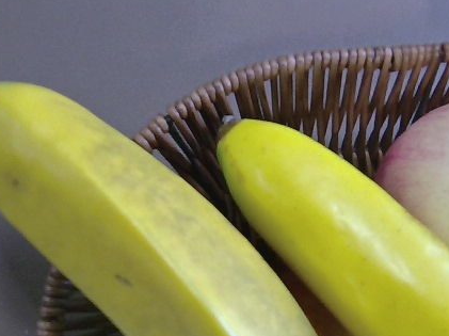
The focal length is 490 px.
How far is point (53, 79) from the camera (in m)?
0.212
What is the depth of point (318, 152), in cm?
16.1
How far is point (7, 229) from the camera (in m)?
0.210
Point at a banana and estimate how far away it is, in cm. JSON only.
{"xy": [161, 262], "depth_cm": 11.3}
